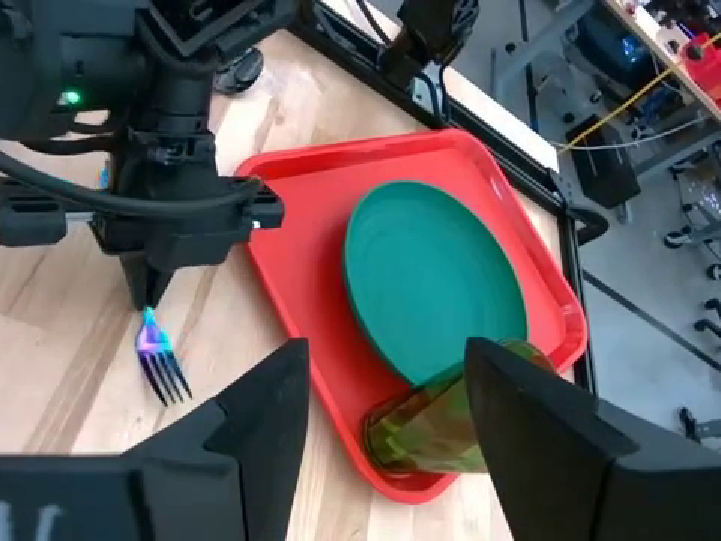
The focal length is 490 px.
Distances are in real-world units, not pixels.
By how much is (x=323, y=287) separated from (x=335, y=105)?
0.251 meters

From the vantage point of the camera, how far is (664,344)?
8.997 feet

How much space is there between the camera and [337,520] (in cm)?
37.6

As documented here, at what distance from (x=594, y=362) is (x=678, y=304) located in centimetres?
293.1

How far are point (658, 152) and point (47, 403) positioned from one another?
3743mm

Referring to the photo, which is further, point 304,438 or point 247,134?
point 247,134

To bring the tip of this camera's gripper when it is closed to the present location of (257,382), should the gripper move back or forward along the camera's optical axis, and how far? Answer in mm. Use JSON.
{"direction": "back", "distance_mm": 31}

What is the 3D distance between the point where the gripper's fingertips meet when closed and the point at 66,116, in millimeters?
195

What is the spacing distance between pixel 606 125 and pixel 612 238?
2.657 feet

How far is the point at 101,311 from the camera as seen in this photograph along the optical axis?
0.337 m

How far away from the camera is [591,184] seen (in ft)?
9.719

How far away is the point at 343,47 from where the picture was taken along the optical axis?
611mm

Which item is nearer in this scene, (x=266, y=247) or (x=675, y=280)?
(x=266, y=247)

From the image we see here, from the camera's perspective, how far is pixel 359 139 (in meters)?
0.588

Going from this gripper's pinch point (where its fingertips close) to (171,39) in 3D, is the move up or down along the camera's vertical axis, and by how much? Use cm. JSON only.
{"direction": "up", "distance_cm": 12.7}

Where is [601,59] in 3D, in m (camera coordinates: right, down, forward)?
(1.447, -1.271, 2.971)

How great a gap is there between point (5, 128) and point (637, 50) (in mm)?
3568

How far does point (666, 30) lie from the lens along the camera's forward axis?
2365 mm

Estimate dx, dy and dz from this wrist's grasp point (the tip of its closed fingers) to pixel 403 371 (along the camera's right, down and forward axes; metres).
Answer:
(0.033, 0.074, 0.336)

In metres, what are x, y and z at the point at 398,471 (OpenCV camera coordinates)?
(0.032, 0.169, 0.408)

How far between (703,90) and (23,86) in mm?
2954

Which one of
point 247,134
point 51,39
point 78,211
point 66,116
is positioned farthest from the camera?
point 247,134

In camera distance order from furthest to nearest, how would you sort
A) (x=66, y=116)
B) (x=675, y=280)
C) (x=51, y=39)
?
(x=675, y=280) > (x=66, y=116) > (x=51, y=39)

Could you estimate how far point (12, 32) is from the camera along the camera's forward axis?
0.182 meters

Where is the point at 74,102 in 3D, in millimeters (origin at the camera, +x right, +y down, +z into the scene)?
(-129, -75, 211)

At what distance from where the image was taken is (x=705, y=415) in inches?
104.55

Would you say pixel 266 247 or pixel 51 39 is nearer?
pixel 51 39
